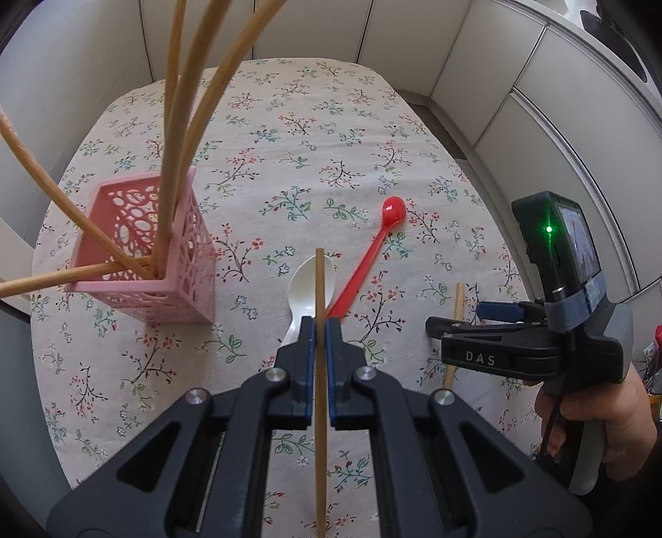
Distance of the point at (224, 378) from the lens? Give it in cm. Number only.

17.2

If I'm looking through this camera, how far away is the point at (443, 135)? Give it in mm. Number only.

916

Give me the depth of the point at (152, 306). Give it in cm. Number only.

12.9

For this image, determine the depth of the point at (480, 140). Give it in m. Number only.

0.739

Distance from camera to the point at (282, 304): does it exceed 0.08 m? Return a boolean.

True

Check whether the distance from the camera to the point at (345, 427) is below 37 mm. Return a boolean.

False

